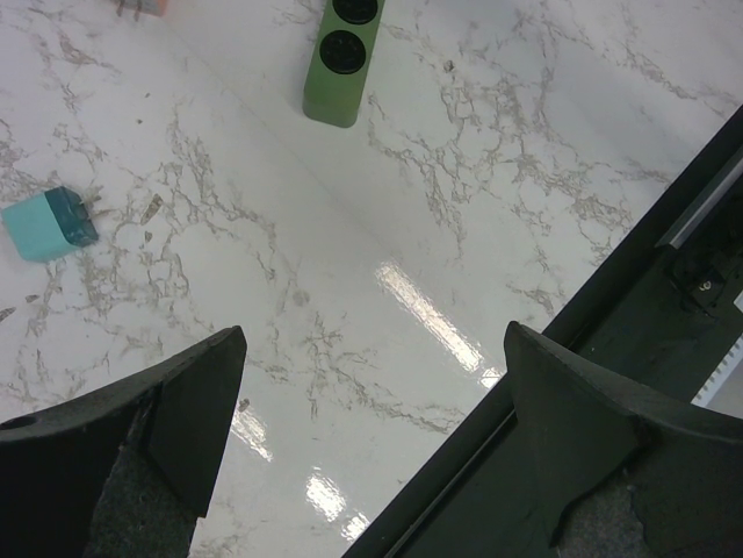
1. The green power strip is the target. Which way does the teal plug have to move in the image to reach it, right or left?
Right
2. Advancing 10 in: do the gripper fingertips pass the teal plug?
Yes
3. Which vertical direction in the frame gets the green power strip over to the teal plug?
Down
